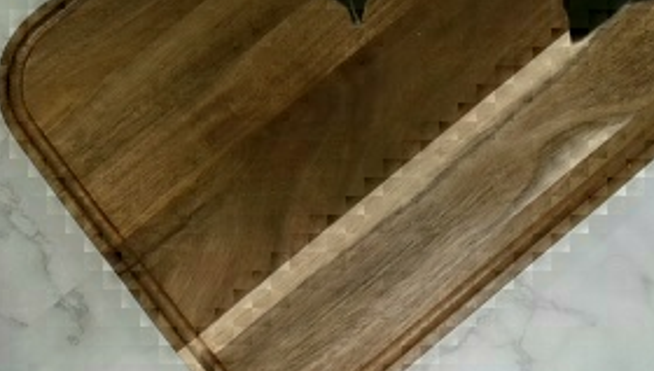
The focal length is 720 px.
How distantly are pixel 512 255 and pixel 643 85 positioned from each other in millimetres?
129

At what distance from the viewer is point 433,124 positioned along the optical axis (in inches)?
16.89

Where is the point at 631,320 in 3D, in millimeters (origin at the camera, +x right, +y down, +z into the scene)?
(176, 78, 423)

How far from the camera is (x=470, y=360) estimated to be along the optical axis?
42.4cm

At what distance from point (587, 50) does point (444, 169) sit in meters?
0.112

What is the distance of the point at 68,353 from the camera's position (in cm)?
43.9

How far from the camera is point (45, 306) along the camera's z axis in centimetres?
44.3

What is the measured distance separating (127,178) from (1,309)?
0.363 ft

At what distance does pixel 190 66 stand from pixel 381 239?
15.9cm

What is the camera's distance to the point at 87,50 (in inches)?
17.86

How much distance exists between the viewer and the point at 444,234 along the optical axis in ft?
1.392

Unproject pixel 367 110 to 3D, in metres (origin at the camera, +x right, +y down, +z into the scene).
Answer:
(0.025, -0.045, 0.432)

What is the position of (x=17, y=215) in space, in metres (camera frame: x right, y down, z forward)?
(-0.192, 0.019, 0.450)

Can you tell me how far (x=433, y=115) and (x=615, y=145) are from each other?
0.356 ft

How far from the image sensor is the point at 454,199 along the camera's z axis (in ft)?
1.395

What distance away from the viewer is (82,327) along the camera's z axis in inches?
17.34

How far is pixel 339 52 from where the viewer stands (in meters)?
0.438

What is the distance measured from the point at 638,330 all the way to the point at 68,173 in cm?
35.2
